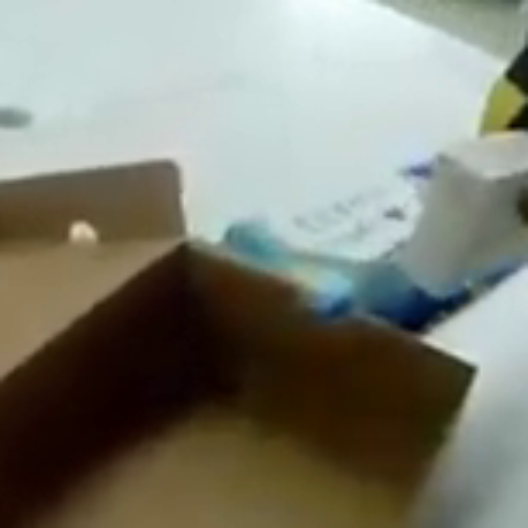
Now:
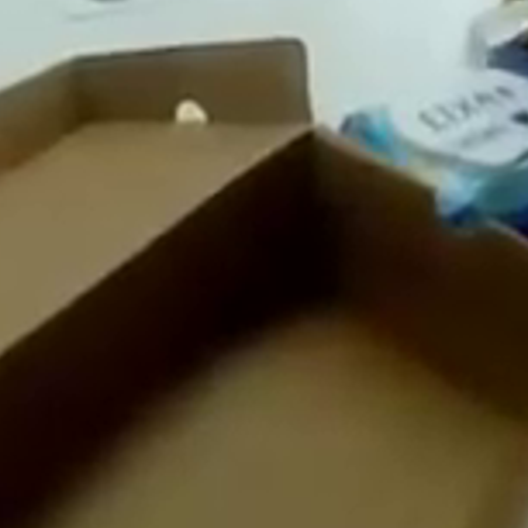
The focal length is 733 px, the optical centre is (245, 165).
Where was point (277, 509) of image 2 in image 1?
out of view
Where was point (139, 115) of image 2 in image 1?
[37, 235]
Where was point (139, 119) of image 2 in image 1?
[37, 238]
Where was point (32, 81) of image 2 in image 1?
out of view
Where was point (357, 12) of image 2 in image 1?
[245, 125]
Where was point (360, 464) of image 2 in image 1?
out of view
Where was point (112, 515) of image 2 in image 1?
out of view
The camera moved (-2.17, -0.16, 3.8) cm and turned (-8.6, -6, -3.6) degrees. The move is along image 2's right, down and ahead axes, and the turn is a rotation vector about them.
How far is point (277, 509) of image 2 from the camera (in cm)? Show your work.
In image 1: out of view, so can't triangulate
Depth by eye: about 26.6 cm
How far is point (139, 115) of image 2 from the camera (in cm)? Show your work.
In image 1: (37, 235)
Lens distortion: too large to triangulate
Depth by eye: about 38.7 cm
